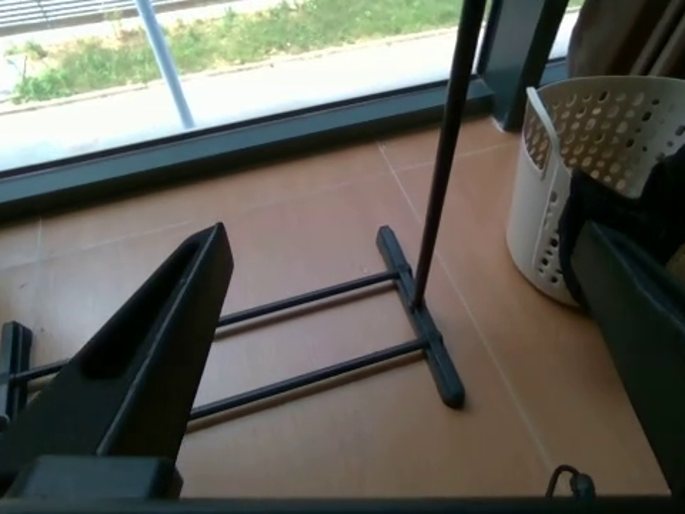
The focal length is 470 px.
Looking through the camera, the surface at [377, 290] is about 38 inches away.
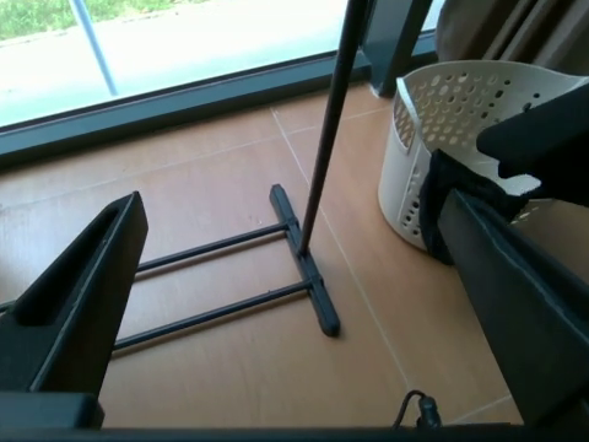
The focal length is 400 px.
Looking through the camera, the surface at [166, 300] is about 36 inches away.
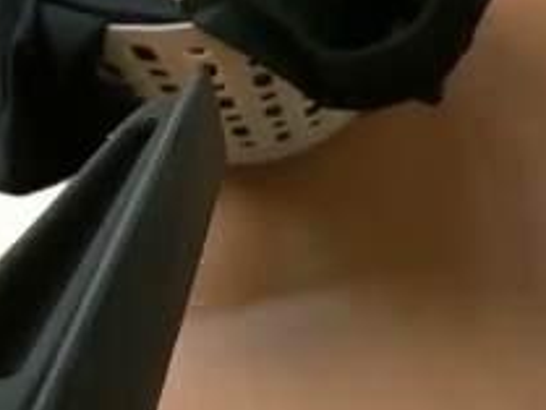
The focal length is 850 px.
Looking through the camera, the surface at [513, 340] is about 28 inches away.
